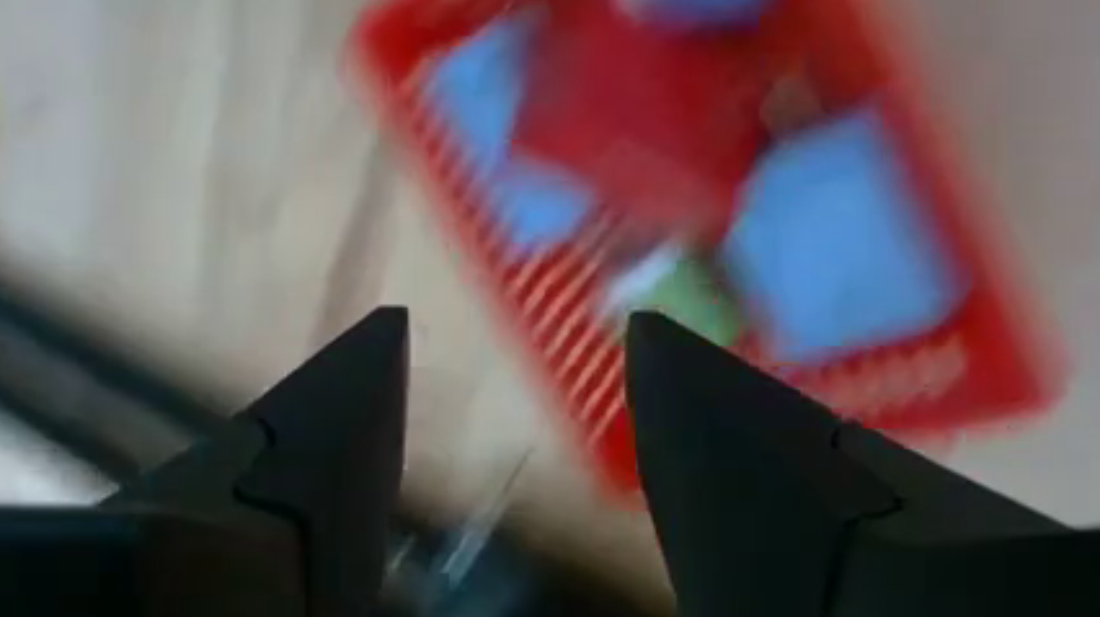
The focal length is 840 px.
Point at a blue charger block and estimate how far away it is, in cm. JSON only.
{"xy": [845, 272], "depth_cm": 21.1}
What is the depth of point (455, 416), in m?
0.32
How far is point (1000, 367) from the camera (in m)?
0.19
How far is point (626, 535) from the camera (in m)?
0.30
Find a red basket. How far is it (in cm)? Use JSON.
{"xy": [936, 383], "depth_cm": 20.1}
